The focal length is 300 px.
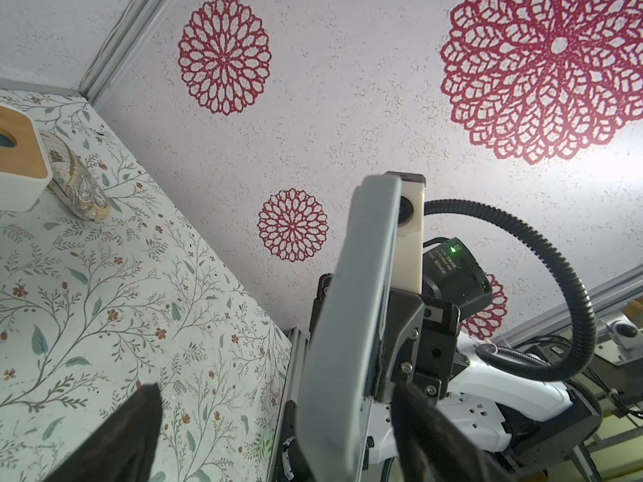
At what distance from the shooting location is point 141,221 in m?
0.512

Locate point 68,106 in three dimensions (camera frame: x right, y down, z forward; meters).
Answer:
(-0.499, -0.249, 0.507)

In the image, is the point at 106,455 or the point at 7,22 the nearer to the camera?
the point at 106,455

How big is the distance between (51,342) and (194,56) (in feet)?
1.881

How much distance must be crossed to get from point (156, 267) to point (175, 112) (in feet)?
1.192

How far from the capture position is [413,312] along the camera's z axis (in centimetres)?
20.1

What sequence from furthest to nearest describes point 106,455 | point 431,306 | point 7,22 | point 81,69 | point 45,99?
point 81,69 → point 45,99 → point 7,22 → point 431,306 → point 106,455

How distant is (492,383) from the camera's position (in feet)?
1.256

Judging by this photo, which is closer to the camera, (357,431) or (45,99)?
(357,431)

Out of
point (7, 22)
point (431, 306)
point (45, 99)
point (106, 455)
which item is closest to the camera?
point (106, 455)

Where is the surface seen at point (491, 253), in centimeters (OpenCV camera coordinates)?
(36.3, 2.4, 71.2)

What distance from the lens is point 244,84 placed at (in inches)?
24.22

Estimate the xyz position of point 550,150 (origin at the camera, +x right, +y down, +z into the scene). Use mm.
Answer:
(432, -165, 641)

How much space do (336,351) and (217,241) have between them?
706mm

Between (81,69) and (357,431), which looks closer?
(357,431)

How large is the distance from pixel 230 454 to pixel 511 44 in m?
0.793

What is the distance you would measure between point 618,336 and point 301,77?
2.675 feet

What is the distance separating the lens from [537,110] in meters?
0.618

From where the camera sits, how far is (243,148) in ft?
2.163

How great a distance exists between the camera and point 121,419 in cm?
6.8

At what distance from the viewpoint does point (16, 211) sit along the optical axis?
1.076 feet

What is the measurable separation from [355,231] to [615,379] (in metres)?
0.785

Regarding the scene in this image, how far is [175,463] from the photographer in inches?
13.55
